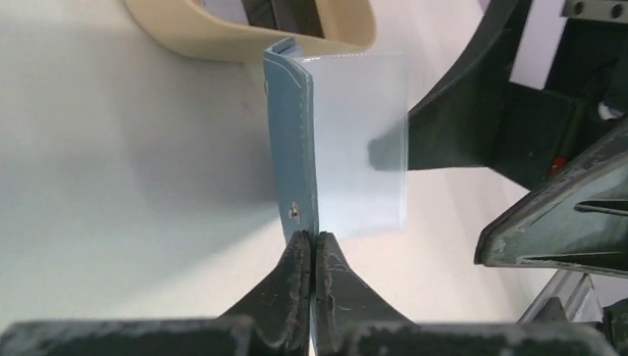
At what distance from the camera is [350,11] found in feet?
1.165

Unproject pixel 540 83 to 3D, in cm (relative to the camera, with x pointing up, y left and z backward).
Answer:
(15.8, -37.8, -72.5)

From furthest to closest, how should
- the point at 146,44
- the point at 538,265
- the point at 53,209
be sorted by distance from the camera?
the point at 146,44 > the point at 53,209 > the point at 538,265

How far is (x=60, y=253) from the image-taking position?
0.595ft

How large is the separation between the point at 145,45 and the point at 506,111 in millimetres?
202

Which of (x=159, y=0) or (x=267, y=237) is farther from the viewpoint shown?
(x=267, y=237)

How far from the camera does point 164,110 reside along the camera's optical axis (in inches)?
9.35

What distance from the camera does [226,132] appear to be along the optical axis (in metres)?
0.264

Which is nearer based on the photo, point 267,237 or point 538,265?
point 538,265

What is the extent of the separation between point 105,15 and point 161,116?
0.192 feet

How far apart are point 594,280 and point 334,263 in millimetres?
794

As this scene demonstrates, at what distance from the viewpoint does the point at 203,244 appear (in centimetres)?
23.0

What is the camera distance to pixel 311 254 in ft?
0.402

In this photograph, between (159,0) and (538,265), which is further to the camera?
(159,0)

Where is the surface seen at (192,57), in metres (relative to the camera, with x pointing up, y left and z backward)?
(0.071, 0.072, -0.262)

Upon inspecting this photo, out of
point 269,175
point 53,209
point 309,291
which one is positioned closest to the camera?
point 309,291

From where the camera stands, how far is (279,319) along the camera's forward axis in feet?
0.252

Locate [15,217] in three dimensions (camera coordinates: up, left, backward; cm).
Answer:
(-1.6, 11.9, -17.4)

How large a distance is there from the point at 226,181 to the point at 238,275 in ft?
0.178

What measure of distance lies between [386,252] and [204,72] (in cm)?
19.0

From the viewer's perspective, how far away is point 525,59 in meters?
0.739

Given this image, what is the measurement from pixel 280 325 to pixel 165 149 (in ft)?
0.584

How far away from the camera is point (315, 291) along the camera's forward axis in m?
0.098
